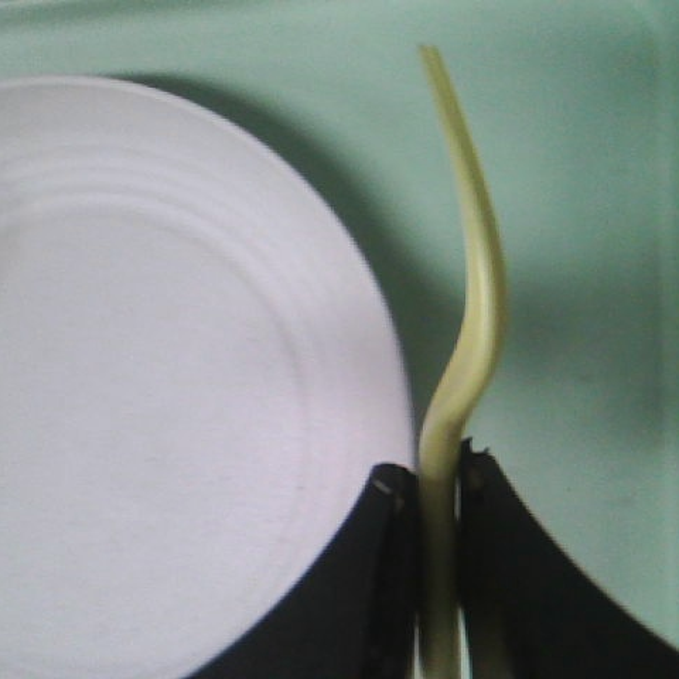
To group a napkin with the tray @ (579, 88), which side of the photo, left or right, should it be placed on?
right
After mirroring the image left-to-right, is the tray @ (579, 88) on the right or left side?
left
